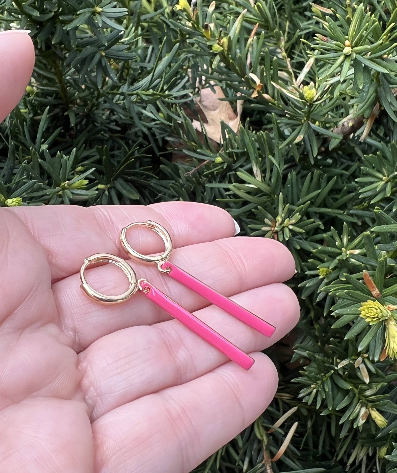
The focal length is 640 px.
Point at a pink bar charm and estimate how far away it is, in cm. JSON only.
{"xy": [219, 299], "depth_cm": 16.1}
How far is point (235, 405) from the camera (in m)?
0.15
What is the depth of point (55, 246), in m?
0.15
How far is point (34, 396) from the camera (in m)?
0.14
